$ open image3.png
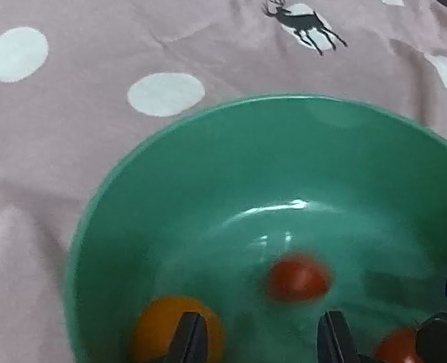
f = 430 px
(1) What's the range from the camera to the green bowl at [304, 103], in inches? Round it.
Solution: 9 inches
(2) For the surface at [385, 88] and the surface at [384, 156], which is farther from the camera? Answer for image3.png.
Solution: the surface at [385, 88]
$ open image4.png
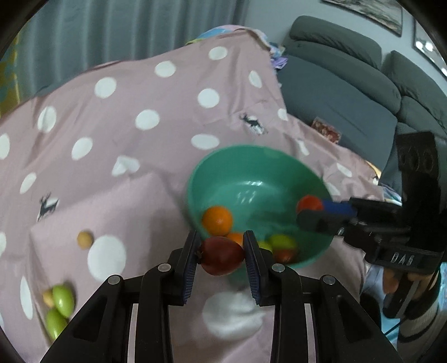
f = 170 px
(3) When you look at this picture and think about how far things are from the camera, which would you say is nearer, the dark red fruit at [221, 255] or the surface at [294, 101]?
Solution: the dark red fruit at [221, 255]
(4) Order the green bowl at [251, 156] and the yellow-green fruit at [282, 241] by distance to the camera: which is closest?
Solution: the yellow-green fruit
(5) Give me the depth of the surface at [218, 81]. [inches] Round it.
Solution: 19 inches
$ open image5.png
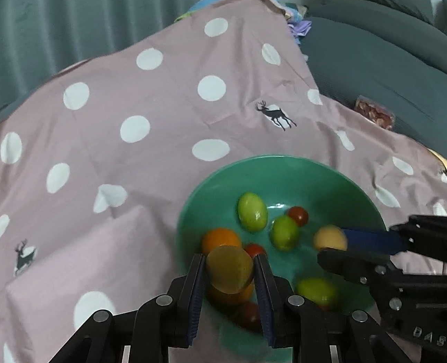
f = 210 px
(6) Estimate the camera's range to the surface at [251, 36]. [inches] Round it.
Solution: 18 inches
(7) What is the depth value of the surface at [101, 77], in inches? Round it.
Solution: 16 inches
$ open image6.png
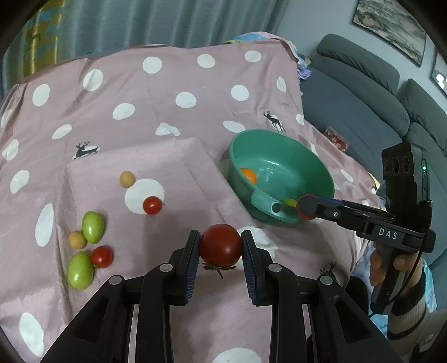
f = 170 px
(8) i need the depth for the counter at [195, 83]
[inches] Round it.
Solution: 20 inches
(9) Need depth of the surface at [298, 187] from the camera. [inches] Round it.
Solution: 14 inches
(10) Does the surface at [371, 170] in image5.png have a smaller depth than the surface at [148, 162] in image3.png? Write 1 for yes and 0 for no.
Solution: 0
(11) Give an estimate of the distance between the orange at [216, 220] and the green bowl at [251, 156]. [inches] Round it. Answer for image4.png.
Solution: 5 inches
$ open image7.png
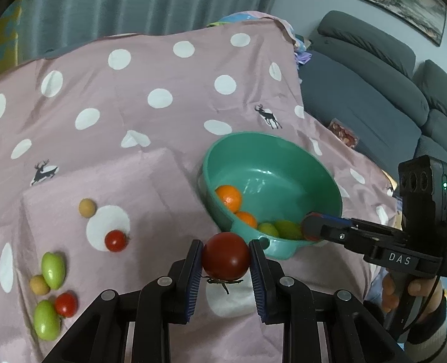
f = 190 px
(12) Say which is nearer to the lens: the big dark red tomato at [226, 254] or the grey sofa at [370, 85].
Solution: the big dark red tomato
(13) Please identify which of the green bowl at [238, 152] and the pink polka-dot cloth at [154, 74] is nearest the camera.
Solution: the green bowl
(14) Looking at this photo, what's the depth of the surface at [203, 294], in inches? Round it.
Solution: 7 inches
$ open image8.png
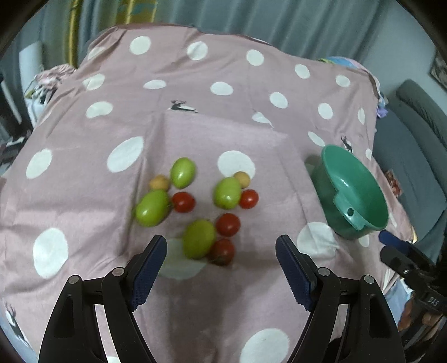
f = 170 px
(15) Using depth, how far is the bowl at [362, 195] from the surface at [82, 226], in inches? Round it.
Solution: 21 inches
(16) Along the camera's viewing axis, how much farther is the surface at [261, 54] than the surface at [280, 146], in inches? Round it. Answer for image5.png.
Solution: 3 inches
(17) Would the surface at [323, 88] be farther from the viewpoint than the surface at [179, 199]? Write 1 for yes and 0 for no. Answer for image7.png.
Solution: 1
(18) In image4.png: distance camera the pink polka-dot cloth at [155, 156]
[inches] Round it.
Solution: 14 inches
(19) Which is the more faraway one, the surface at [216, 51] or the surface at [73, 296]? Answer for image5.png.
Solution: the surface at [216, 51]
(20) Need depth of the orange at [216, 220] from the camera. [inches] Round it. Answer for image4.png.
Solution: 9 inches
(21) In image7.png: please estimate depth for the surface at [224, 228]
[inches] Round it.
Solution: 9 inches
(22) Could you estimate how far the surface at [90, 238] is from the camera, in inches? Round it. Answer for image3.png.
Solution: 7 inches
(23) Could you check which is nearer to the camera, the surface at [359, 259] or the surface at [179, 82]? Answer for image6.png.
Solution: the surface at [359, 259]
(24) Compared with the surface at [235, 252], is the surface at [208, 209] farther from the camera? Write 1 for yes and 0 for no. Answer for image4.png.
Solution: 1
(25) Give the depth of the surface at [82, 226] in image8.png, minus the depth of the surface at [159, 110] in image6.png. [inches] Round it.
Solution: -11 inches
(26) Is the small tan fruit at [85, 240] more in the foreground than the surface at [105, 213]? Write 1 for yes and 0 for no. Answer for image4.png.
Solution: 1
